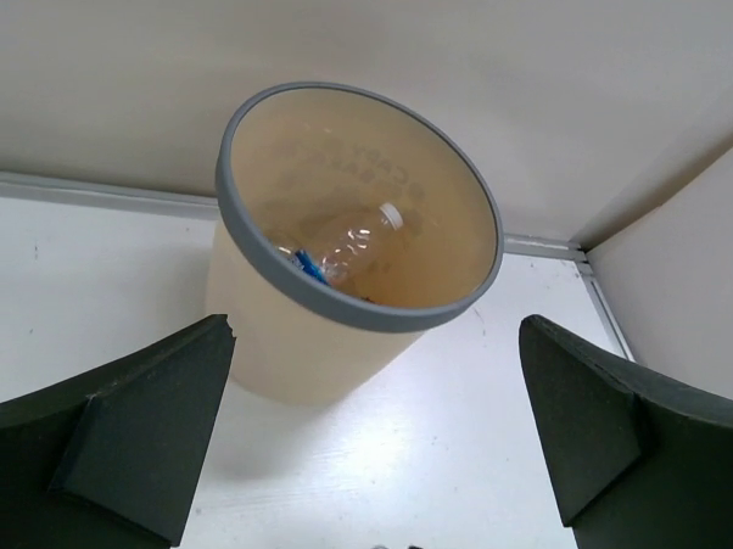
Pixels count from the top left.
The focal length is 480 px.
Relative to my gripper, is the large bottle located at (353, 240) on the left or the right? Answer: left
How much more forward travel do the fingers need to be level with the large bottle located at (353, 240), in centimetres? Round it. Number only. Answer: 27
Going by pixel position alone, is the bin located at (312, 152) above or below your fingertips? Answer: above
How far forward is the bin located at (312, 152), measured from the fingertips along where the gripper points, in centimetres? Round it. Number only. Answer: 31
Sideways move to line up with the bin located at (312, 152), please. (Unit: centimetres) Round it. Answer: 7 left
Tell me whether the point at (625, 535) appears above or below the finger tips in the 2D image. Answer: below
